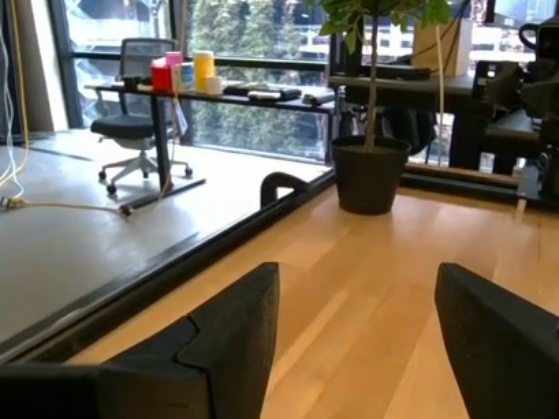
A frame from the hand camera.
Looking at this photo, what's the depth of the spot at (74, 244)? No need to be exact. 2.4 meters
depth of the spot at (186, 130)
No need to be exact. 3.8 meters
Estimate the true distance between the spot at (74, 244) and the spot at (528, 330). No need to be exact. 2.6 meters
